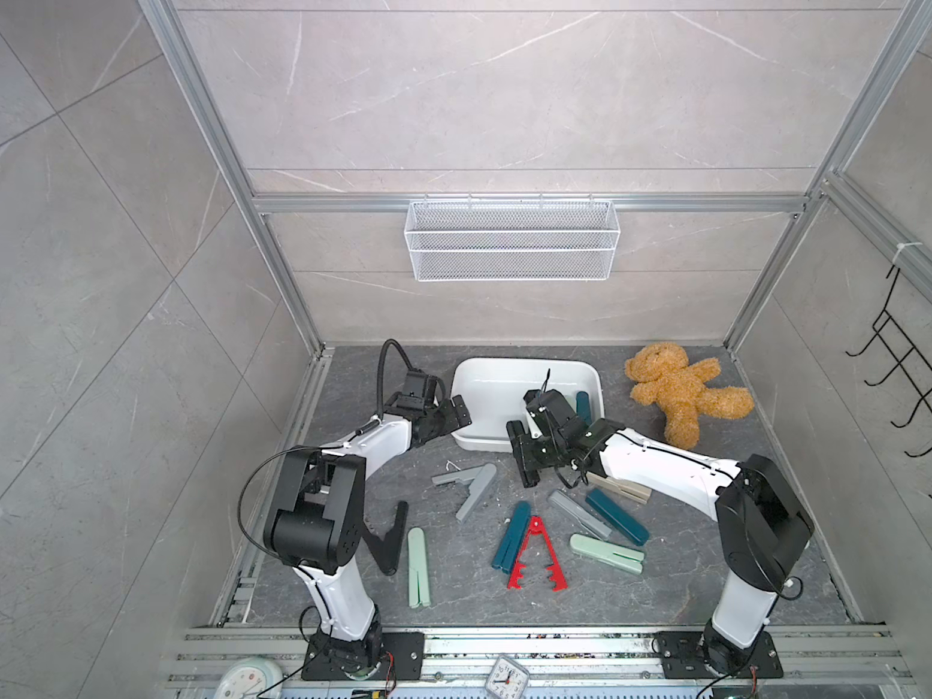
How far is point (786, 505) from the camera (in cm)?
49.7
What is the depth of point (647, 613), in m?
0.801
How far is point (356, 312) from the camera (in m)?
1.192
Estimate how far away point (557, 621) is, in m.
0.792
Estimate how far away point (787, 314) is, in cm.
106.0
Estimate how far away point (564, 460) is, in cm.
67.5
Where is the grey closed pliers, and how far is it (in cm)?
(589, 520), 87.4 cm
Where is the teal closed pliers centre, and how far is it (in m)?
(507, 556), 0.842 m
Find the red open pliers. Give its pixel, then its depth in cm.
(536, 526), 87.6 cm
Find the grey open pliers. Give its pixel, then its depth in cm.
(478, 478), 94.8 cm
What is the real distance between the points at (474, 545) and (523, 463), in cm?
22.3
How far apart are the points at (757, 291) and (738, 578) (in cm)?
84.6
